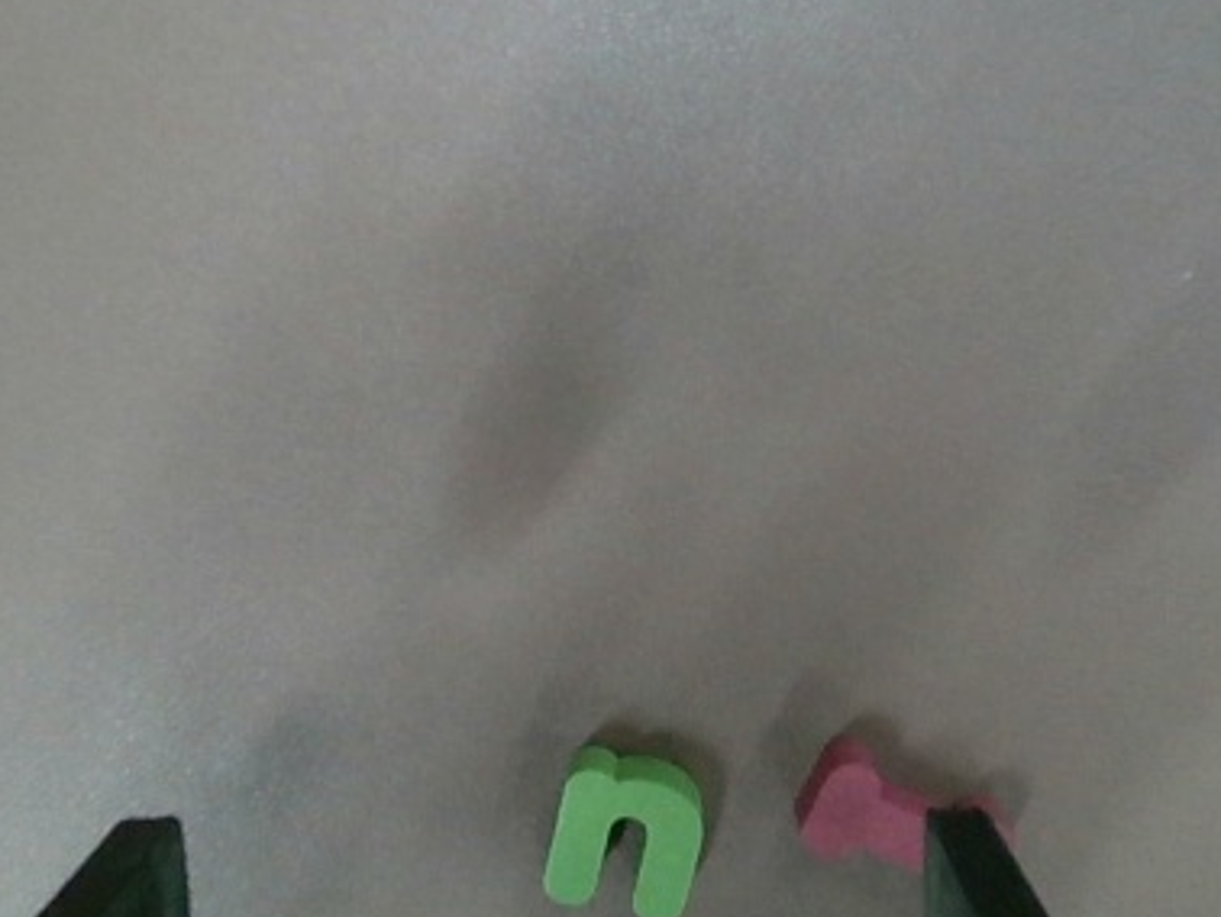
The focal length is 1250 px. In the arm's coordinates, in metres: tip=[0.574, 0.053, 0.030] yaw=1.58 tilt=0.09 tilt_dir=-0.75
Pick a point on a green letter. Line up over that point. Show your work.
Green letter: at (650, 792)
Going straight down, the gripper lands at: (584, 705)
Error right in the picture ≈ 0.011 m
Error up in the picture ≈ -0.012 m
Picture right, in the arm's axes = (cos(yaw), sin(yaw)) = (cos(1.58), sin(1.58)) = (-0.009, 1.000)
Picture up, in the arm's axes = (-sin(yaw), cos(yaw)) = (-1.000, -0.009)
Move = error right · picture right + error up · picture up = 0.011 · (-0.009, 1.000) + (-0.012) · (-1.000, -0.009) = (0.012, 0.011) m
Target = tip + move = (0.574, 0.053) + (0.012, 0.011) = (0.586, 0.064) m
Length of the move = √(0.012² + 0.011²) = 0.016 m
Already lined up (within 0.02 m)? 0.016 < 0.02, so yes
